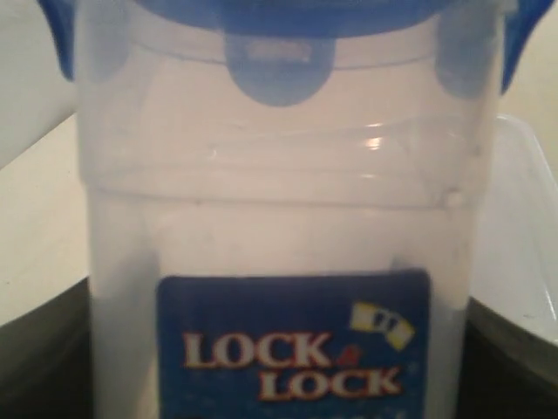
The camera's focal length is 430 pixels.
Checking the spot at pixel (553, 163) against the spot at pixel (20, 266), the one with less depth is the spot at pixel (553, 163).
Checking the spot at pixel (500, 162) against the spot at pixel (12, 141), the one with less depth is the spot at pixel (500, 162).
Checking the spot at pixel (17, 227) against the spot at pixel (538, 127), the one with less depth is the spot at pixel (538, 127).
The distance between the lens and the spot at pixel (31, 146) is 0.477 meters.
The Euclidean distance from the spot at pixel (538, 127) to the spot at pixel (553, 163) measures 0.043 meters.
